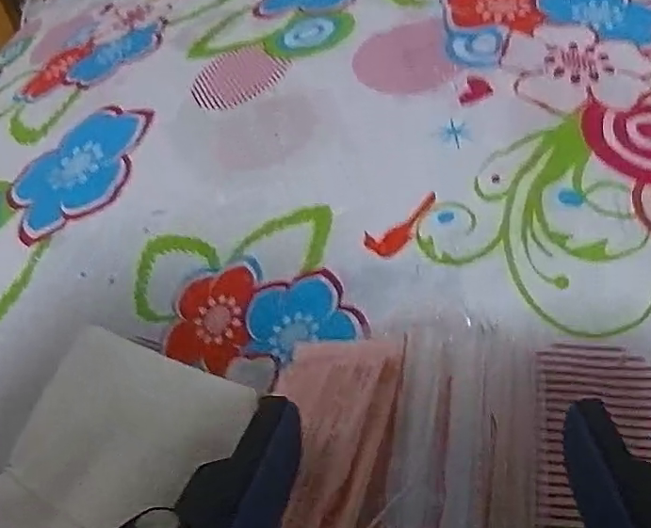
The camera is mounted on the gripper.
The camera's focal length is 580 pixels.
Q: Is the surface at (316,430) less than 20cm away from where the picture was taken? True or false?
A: True
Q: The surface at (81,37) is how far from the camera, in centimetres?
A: 39.8cm
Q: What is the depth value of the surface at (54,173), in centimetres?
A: 27.5cm
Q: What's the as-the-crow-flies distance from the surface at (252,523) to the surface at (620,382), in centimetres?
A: 10.1cm
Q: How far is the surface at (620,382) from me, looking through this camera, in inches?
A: 5.3in
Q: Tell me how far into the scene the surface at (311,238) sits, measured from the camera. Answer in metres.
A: 0.196m
